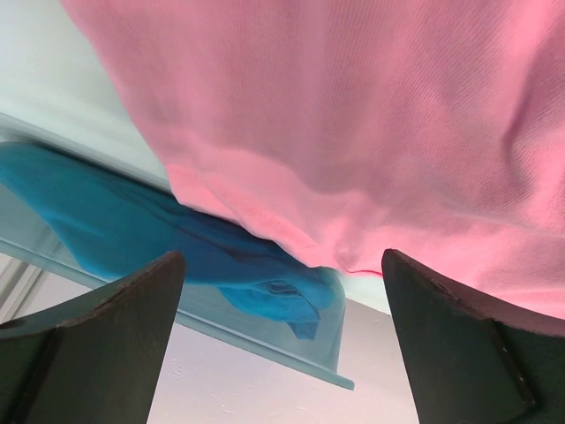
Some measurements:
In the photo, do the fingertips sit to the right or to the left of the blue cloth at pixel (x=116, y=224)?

right

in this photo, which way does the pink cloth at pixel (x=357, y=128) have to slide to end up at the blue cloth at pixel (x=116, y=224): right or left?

left

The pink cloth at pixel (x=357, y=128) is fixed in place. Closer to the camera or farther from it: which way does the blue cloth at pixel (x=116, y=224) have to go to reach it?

closer

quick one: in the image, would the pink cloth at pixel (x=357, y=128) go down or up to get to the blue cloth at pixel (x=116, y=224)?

down

